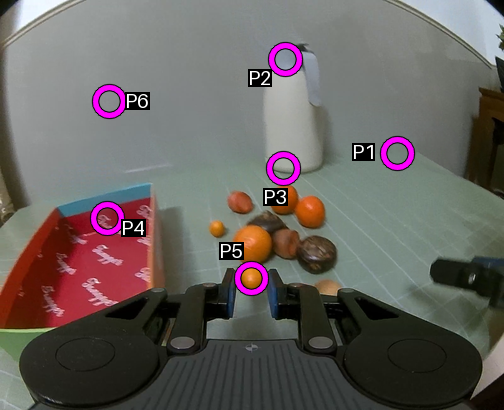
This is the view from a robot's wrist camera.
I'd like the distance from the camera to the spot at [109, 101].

Around 43.3 cm

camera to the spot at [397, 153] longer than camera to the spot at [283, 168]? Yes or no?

Yes

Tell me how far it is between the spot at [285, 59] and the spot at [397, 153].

Around 47.9 cm

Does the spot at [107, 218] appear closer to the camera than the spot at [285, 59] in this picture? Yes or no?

Yes

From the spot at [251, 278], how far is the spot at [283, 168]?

Around 36.7 cm

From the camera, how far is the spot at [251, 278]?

Around 13.2 cm

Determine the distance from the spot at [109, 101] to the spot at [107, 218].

Around 33.5 cm

